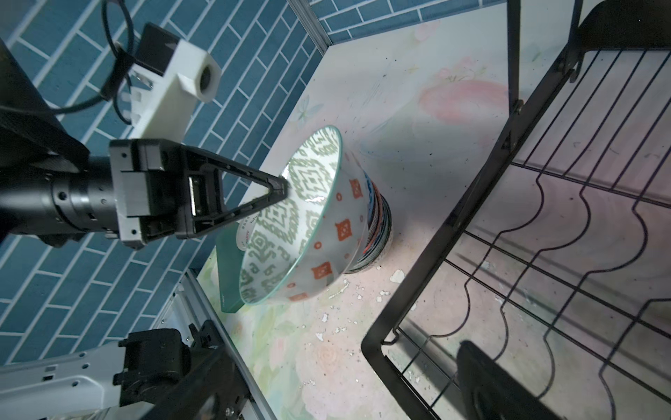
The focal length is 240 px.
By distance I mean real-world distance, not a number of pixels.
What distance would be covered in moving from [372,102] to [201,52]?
0.366 meters

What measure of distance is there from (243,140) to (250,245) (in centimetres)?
56.4

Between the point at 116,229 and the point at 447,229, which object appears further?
the point at 447,229

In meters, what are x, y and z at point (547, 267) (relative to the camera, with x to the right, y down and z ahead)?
(0.201, 0.044, 0.232)

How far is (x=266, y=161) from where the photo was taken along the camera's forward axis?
2.116 ft

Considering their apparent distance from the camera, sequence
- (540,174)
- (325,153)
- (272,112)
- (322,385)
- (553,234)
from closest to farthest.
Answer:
(325,153) → (553,234) → (540,174) → (322,385) → (272,112)

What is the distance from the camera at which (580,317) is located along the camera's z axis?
0.207 metres

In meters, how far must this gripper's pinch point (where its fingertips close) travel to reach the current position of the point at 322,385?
0.277

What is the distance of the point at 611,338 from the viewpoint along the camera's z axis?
193mm

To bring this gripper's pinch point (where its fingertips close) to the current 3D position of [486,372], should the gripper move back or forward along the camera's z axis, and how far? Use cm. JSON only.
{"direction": "back", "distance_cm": 1.9}

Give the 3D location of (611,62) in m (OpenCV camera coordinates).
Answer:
(0.302, -0.166, 0.266)

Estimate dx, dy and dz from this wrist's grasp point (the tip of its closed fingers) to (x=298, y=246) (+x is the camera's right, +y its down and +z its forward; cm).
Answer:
(-3.5, -2.9, 10.7)

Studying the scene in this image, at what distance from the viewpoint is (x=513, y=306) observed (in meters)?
0.235

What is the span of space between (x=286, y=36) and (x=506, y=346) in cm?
80.3

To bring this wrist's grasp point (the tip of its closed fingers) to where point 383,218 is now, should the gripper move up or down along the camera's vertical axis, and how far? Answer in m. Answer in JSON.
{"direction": "up", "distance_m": 0.051}

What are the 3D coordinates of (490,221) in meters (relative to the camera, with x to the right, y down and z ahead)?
(0.173, 0.002, 0.277)

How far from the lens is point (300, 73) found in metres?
0.728

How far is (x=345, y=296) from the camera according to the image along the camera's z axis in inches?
13.80

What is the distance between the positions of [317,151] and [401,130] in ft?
0.901

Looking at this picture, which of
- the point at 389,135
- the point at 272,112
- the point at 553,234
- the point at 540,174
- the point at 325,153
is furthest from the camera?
the point at 272,112

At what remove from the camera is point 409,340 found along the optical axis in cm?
28.0

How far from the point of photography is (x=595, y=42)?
250 mm

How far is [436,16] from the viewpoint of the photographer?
50.9 centimetres

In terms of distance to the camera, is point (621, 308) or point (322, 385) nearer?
point (621, 308)

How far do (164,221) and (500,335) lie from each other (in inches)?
12.30

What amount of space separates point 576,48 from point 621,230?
17.8 centimetres
